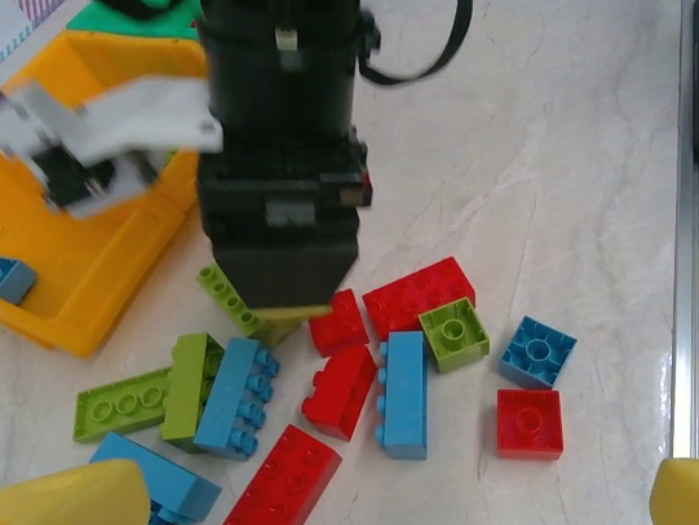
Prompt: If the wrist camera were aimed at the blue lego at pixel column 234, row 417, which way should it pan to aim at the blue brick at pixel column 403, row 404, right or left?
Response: right

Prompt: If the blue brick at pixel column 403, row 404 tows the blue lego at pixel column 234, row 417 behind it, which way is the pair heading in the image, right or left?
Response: right

